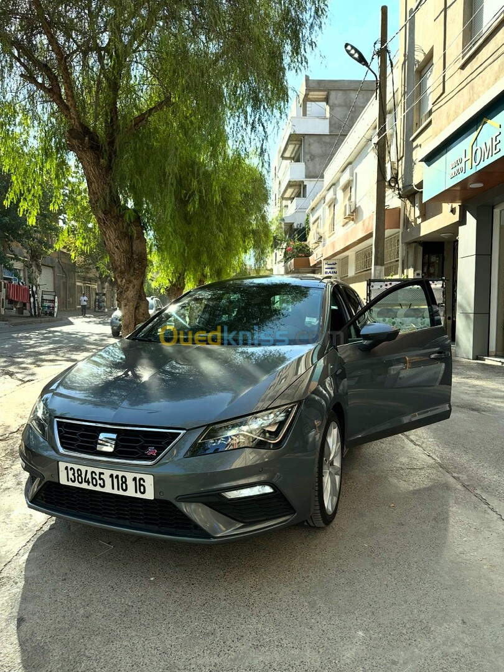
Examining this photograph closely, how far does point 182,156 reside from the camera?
714cm

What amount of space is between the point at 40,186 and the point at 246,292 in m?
5.70

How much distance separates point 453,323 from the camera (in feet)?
46.3

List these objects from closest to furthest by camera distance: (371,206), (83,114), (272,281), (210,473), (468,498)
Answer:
1. (210,473)
2. (468,498)
3. (272,281)
4. (83,114)
5. (371,206)

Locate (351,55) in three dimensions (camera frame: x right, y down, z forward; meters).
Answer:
(2.37, -6.71, 12.20)

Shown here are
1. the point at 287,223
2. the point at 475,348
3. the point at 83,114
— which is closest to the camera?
the point at 83,114

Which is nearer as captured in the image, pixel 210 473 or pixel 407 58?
pixel 210 473

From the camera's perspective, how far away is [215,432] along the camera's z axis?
7.77 ft

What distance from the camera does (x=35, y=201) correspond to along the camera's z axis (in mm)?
8211

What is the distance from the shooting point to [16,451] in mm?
4387

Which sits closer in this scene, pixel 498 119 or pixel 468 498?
pixel 468 498

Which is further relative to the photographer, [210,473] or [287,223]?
[287,223]

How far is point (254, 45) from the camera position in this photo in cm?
625

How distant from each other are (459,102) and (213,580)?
10888 mm

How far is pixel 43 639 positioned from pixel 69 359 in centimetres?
897

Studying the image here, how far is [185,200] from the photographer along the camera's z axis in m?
9.40

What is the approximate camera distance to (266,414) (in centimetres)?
245

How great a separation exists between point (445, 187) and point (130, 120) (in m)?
6.06

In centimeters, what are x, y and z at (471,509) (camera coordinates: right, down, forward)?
(142, 112, 330)

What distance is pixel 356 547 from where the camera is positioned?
2.77 m

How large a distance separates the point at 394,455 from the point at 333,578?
2.17 metres

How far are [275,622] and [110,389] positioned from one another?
1386mm

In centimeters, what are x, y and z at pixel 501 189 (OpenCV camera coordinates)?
(460, -270, 941)
